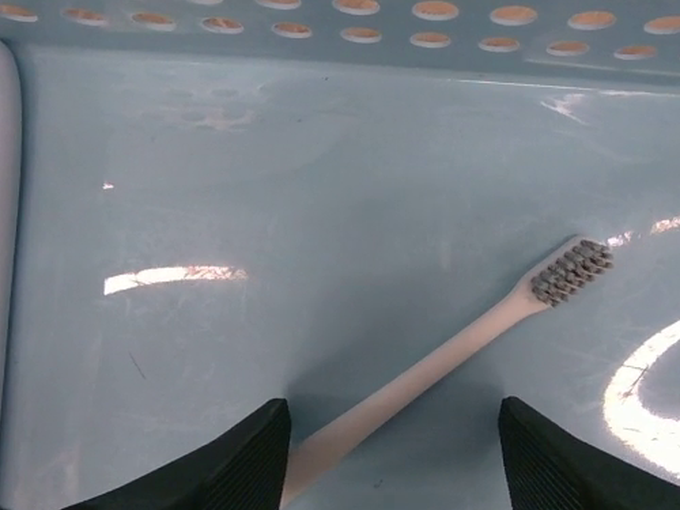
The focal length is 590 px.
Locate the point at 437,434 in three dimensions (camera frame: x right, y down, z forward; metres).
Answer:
(0.025, 0.047, 0.151)

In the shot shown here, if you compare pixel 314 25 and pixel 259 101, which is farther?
pixel 259 101

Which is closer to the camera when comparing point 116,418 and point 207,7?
point 207,7

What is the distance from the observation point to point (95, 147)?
0.154m

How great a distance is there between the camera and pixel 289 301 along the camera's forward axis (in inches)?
5.99

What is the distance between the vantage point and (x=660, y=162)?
0.141m

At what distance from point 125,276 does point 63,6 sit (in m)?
0.064

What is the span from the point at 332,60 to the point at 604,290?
3.51 inches

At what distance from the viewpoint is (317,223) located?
150 mm

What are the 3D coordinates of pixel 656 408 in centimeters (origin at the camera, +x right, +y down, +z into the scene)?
(8.3, 4.0, 14.5)

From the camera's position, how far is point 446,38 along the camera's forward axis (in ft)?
0.409

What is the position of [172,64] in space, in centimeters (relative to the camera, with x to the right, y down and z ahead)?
(-4.1, -4.7, 15.1)

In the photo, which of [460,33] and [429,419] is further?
[429,419]

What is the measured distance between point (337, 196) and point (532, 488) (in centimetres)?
8.1

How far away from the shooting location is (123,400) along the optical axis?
6.21 inches

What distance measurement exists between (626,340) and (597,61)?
0.070m

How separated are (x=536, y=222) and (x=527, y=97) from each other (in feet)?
0.103

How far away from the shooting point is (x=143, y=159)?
0.153 m

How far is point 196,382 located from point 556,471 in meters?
0.097

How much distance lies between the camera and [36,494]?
15.8cm

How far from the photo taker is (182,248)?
154mm
